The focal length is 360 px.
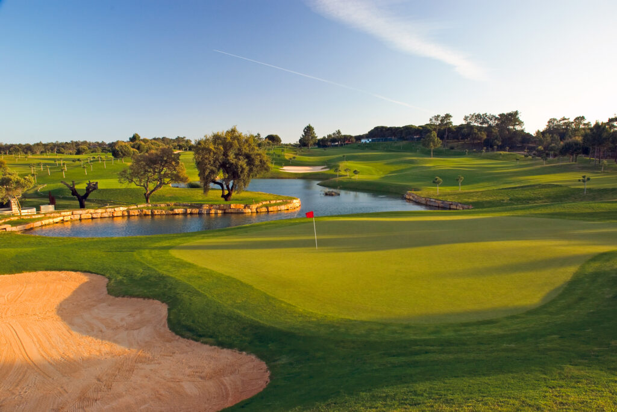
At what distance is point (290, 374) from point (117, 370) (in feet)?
13.4

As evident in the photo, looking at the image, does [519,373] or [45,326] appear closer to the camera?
[519,373]

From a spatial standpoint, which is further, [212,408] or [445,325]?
[445,325]

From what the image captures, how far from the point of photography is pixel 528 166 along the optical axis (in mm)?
76812

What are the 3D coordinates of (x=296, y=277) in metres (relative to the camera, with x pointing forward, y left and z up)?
(13.39, 0.43, -2.63)

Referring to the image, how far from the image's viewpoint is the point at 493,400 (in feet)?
17.1

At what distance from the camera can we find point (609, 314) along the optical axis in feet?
30.2

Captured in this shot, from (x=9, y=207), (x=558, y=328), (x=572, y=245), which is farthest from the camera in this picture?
(x=9, y=207)

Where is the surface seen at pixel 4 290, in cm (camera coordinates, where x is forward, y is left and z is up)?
(1377, 1147, -321)

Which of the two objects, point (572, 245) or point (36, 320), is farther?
point (572, 245)

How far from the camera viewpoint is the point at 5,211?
41594mm

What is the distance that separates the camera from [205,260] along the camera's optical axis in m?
16.6

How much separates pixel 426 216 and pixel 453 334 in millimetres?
20700

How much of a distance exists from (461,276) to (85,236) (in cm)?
3408

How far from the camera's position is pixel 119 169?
76812 mm

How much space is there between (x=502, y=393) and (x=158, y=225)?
39.4 meters

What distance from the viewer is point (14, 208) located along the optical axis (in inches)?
1649

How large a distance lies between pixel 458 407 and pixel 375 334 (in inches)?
151

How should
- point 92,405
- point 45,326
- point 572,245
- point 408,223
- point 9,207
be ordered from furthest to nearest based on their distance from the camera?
point 9,207 > point 408,223 > point 572,245 > point 45,326 > point 92,405

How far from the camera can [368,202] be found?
187ft

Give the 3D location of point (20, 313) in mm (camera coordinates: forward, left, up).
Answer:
(11797, 9306, -3469)

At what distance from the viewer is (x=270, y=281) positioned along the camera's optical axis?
13.1m

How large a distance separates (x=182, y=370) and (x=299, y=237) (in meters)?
12.9
